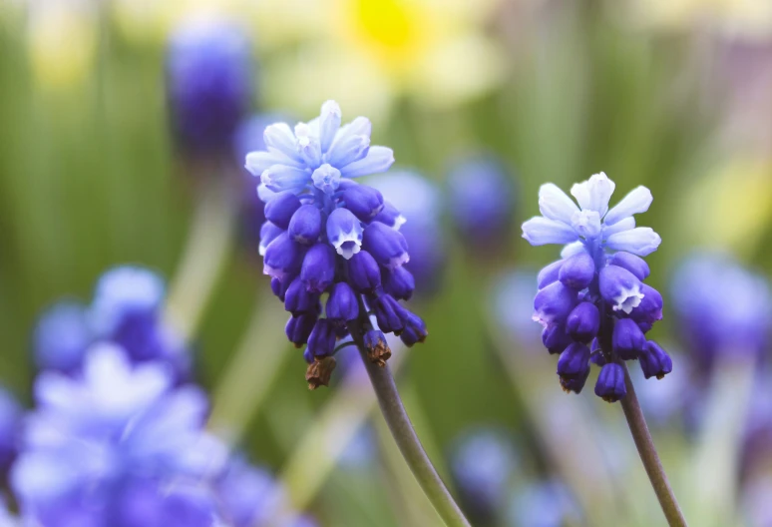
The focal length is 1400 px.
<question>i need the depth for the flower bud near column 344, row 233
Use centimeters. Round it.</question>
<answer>Approximately 17 centimeters.</answer>
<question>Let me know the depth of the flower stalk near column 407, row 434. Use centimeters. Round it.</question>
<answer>Depth: 16 centimeters.</answer>
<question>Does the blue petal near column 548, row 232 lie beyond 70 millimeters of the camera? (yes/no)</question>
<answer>yes</answer>
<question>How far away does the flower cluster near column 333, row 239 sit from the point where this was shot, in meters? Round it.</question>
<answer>0.17 meters, roughly.</answer>
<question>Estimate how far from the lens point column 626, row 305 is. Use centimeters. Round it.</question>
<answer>About 17 centimeters from the camera.</answer>
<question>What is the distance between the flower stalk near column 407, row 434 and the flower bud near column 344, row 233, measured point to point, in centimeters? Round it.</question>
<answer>I get 3 centimeters.</answer>
